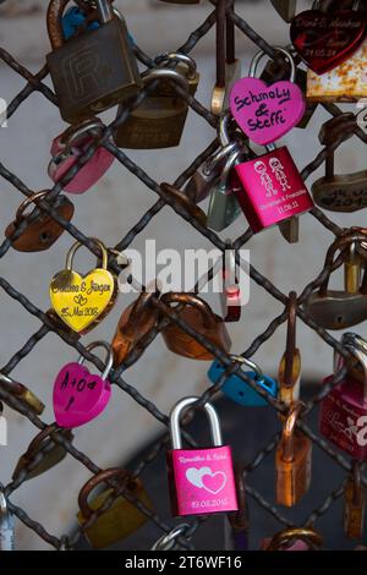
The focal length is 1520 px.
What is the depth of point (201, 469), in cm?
91.0
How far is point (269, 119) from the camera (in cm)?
88.4
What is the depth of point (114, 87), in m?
0.854
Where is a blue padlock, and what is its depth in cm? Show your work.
Position in the image: (77, 21)
Edge pixels: (63, 20), (132, 37)
Apparent span = sqrt((132 - 63)**2 + (37 - 20)**2) = 71 px
Physical span ~ 4.3 cm
Depth = focal length * physical span / apparent span = 1520 * 4.3 / 71 = 92.1 cm
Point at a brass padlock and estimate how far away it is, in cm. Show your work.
Position in the image: (290, 359)
Edge pixels: (283, 417), (294, 291)
Apparent span = sqrt((294 - 283)**2 + (417 - 291)**2) = 126 px
Physical span ~ 7.7 cm
Depth = focal length * physical span / apparent span = 1520 * 7.7 / 126 = 92.9 cm
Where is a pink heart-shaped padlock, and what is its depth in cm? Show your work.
Position in the image: (266, 108)
Edge pixels: (230, 104), (303, 111)
Apparent span = sqrt((303 - 230)**2 + (111 - 104)**2) = 73 px
Physical span ~ 4.3 cm
Depth = focal length * physical span / apparent span = 1520 * 4.3 / 73 = 89.5 cm
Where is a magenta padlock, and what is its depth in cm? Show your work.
Position in the image: (200, 470)
Edge pixels: (187, 398), (207, 514)
Apparent span = sqrt((207 - 187)**2 + (514 - 398)**2) = 118 px
Physical span ~ 7.0 cm
Depth = focal length * physical span / apparent span = 1520 * 7.0 / 118 = 90.2 cm
